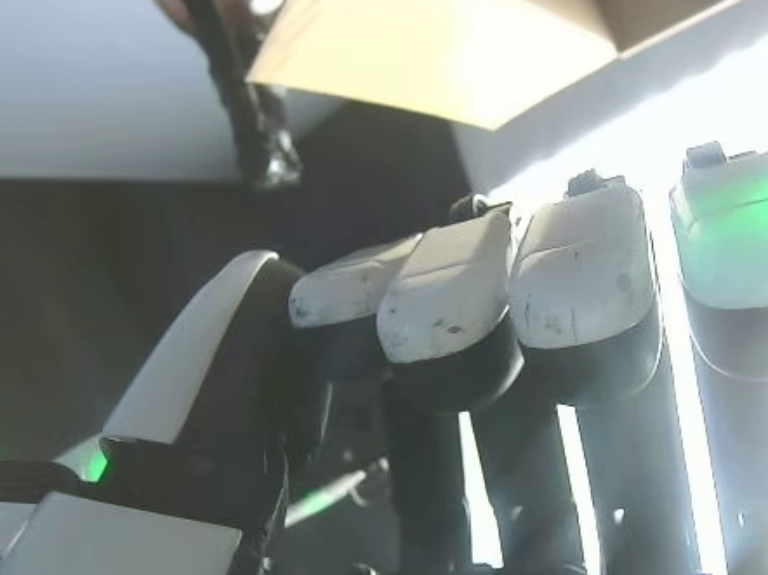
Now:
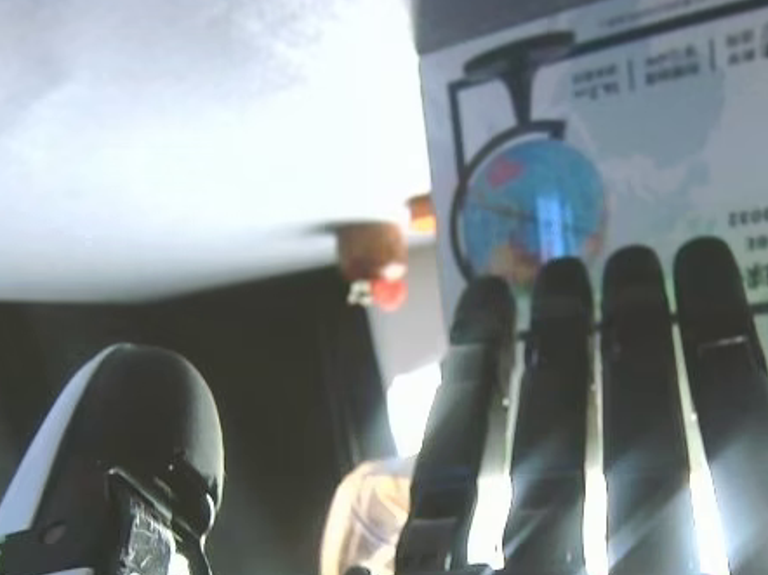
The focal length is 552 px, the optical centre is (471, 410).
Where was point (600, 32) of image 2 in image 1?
out of view
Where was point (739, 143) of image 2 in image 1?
out of view
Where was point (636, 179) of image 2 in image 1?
out of view
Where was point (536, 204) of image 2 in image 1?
out of view
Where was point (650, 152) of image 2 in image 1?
out of view
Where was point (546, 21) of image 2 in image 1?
out of view
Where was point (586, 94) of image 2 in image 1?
out of view
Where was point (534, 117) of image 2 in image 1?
out of view
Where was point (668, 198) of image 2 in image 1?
out of view
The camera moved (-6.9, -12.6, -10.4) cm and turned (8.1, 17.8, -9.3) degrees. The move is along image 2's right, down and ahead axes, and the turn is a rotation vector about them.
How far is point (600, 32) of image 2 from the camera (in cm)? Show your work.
In image 1: out of view, so can't triangulate
Depth by eye ≈ 19.7 cm
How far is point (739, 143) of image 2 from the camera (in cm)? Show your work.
In image 1: out of view, so can't triangulate
Depth by eye ≈ 18.6 cm
